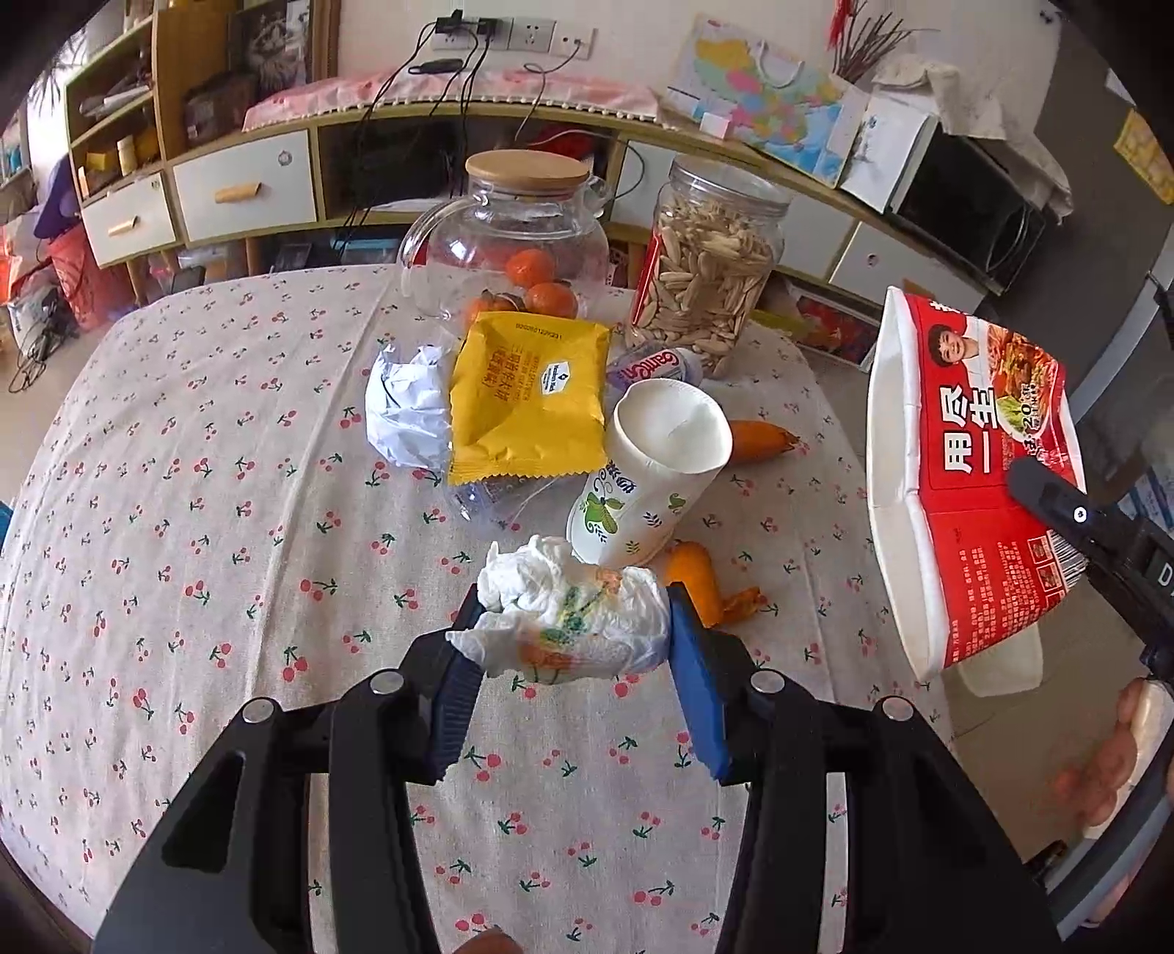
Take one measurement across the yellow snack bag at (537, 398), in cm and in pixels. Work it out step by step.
Actual size ≈ 6.4 cm
Edges: (450, 397), (599, 400)
Size in the image = √((599 − 450)² + (400 − 397)²) = 149 px
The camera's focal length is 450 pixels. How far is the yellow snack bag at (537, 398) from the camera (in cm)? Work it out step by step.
Depth = focal length × actual size ÷ size in the image = 450 × 6.4 ÷ 149 = 19.3 cm
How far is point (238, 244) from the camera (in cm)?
67.2
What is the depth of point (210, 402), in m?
0.243
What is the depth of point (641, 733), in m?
0.186
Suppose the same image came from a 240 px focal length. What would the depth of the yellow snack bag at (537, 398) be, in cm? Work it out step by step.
Depth = focal length × actual size ÷ size in the image = 240 × 6.4 ÷ 149 = 10.3 cm
